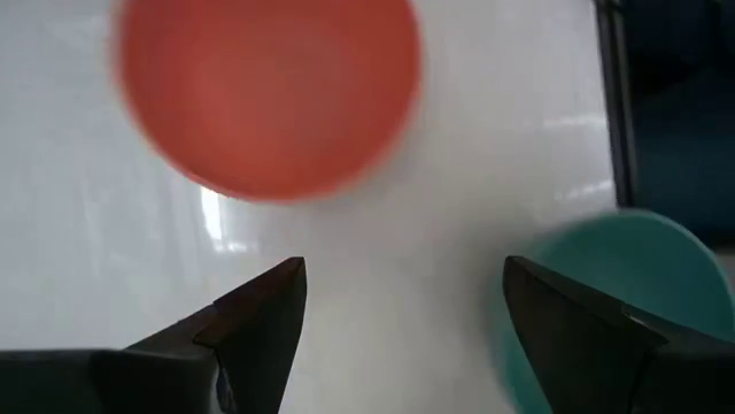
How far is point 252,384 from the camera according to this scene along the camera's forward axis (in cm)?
7.0

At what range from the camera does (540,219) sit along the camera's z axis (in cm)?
29.9

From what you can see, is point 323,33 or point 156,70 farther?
point 323,33

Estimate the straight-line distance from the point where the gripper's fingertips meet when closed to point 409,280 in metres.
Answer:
0.17

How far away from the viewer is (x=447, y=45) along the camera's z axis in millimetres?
287

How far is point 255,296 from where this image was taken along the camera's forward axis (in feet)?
0.26

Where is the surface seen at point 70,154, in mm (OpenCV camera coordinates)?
(-196, -36, 240)

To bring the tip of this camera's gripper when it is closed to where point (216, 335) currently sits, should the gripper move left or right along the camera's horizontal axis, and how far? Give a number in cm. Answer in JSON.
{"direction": "left", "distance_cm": 3.6}

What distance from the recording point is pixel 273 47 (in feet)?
0.84

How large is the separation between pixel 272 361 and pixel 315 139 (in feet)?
0.65

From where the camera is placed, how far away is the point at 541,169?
0.30 meters

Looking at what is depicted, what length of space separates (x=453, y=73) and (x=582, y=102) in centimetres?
11.7

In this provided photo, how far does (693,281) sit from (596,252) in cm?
5.6

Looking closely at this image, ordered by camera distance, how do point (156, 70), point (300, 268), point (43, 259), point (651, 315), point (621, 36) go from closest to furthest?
point (651, 315) < point (300, 268) < point (156, 70) < point (43, 259) < point (621, 36)

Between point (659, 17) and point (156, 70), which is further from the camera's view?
point (659, 17)

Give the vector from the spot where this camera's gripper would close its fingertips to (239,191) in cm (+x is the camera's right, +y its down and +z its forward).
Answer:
(-8.1, -2.9, 9.3)

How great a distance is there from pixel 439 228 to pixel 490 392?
0.14 m

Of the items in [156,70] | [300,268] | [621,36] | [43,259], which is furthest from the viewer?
[621,36]

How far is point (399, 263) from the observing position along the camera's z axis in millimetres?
279

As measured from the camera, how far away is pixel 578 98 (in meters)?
0.31

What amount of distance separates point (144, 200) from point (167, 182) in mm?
19

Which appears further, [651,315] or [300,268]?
[300,268]

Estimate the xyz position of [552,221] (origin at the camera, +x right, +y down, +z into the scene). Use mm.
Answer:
(149, 9, 301)

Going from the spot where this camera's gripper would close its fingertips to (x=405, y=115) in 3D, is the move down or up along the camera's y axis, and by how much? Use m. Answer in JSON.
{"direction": "up", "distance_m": 0.073}

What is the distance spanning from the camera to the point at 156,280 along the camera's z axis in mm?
248

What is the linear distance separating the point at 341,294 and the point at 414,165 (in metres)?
0.11

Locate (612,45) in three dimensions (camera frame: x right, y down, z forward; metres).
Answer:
(0.207, -0.140, 0.313)
